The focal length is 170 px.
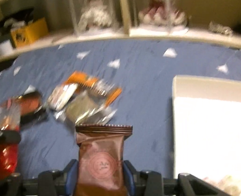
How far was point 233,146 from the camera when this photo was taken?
9.75 inches

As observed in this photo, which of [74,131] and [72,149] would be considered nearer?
[72,149]

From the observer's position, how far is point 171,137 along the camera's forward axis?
0.283 m

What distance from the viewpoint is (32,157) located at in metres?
0.261

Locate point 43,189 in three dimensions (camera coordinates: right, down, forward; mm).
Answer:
(-35, 41, 66)

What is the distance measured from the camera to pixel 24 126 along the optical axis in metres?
0.315

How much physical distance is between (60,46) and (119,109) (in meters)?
0.378

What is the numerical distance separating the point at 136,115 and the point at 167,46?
28.8cm

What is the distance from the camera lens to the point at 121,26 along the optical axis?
627mm

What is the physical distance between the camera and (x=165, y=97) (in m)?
0.353

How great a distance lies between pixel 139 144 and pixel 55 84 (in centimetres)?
25.2

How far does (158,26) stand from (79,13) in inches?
11.29

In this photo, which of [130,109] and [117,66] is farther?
[117,66]

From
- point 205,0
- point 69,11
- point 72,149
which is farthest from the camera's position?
point 69,11

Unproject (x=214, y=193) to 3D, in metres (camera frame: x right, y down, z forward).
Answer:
(0.047, 0.043, 0.065)

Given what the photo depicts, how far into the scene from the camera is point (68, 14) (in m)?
0.798

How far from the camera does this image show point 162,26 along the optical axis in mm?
565
